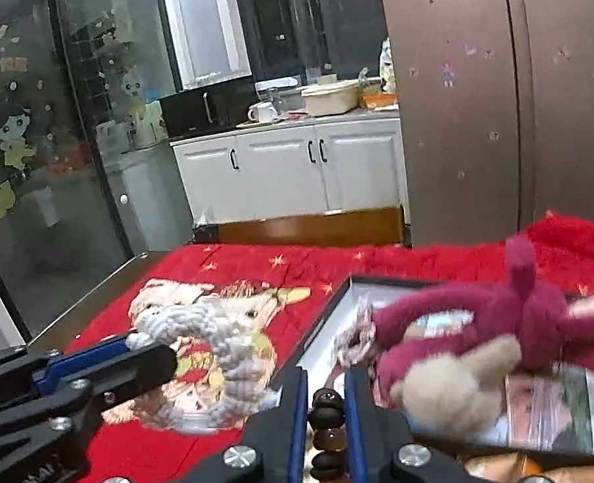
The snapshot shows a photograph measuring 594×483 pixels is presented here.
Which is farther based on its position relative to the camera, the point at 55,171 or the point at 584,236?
the point at 55,171

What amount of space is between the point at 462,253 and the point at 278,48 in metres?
2.047

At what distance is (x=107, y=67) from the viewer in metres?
1.904

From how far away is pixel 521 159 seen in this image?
1133 mm

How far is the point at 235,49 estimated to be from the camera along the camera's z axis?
2203 millimetres

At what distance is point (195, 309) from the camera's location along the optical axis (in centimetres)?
18.4

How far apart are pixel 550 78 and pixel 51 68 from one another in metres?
2.059

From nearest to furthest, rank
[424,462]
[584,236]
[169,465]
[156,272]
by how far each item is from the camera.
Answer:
[424,462]
[169,465]
[584,236]
[156,272]

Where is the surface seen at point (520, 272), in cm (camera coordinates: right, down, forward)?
(19.0, 2.4, 30.8)

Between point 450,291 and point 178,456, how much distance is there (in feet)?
0.986

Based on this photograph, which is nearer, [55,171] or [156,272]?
[156,272]

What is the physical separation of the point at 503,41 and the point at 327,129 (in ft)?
3.085

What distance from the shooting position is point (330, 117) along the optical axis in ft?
5.911

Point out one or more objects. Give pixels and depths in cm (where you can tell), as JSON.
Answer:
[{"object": "maroon plush toy", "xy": [527, 325], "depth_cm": 30.0}, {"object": "brown bead bracelet", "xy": [329, 463]}]

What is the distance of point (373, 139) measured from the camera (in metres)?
1.735

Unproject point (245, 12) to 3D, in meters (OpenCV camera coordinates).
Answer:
(-0.326, -1.380, 2.161)

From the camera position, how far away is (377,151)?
1.753 metres

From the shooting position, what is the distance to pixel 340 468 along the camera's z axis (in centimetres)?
10.8
